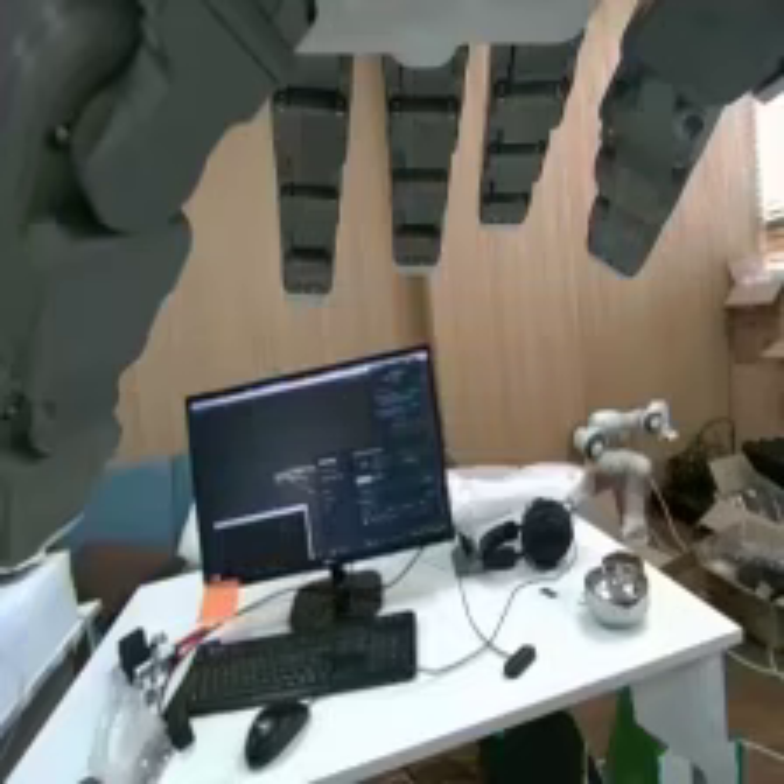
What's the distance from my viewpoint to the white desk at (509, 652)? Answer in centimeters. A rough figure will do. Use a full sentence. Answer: Relative to the camera, the white desk at (509, 652) sits at a depth of 82 centimeters.
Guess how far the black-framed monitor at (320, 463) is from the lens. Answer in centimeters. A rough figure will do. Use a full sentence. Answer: From where the picture was taken, the black-framed monitor at (320, 463) is about 102 centimeters away.
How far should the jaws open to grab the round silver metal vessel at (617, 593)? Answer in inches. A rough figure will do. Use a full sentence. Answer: A grasp on the round silver metal vessel at (617, 593) requires a jaw opening of about 4 inches.
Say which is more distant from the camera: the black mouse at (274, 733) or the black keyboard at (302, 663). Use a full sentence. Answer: Between the black mouse at (274, 733) and the black keyboard at (302, 663), the one lying at greater depth is the black keyboard.
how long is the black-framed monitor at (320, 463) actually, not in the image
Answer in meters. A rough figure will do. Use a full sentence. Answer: The true length of the black-framed monitor at (320, 463), not its pixel size, is 0.53 meters.
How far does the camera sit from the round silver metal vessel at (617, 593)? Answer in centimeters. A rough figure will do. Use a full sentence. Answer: The round silver metal vessel at (617, 593) lies at roughly 84 centimeters from the camera.
